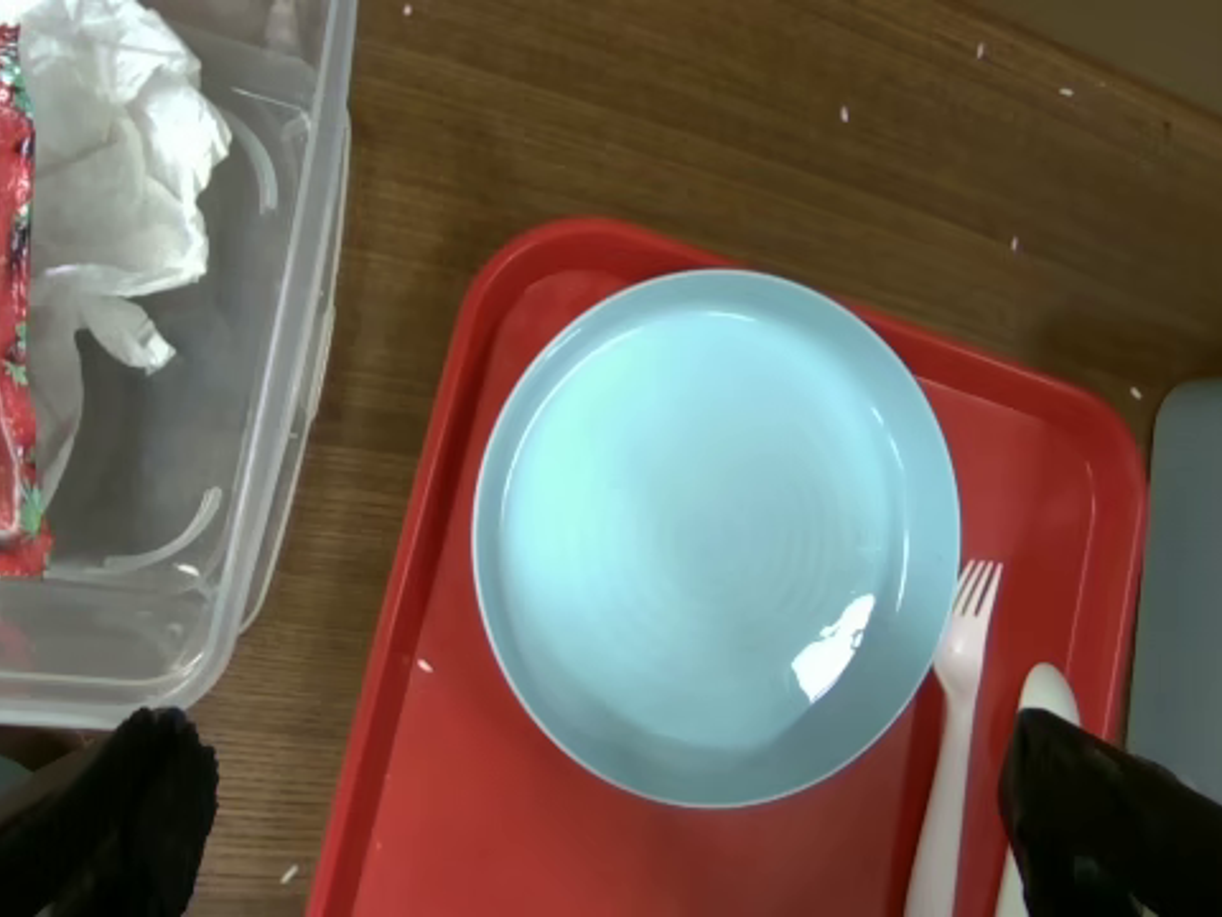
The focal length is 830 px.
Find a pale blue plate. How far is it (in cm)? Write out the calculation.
Position in the image: (721, 531)
Edge pixels: (716, 271), (716, 806)
Span in pixels = 806 - 271 = 535 px
Real span ≈ 18.6 cm
Depth = focal length * real span / span in pixels = 830 * 18.6 / 535 = 28.9 cm
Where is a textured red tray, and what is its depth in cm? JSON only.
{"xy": [479, 829], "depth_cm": 27.6}
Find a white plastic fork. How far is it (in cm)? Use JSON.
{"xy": [958, 658], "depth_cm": 32.7}
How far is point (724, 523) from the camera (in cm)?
30.4
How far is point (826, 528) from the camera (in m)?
0.315
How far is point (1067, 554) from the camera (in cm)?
35.4
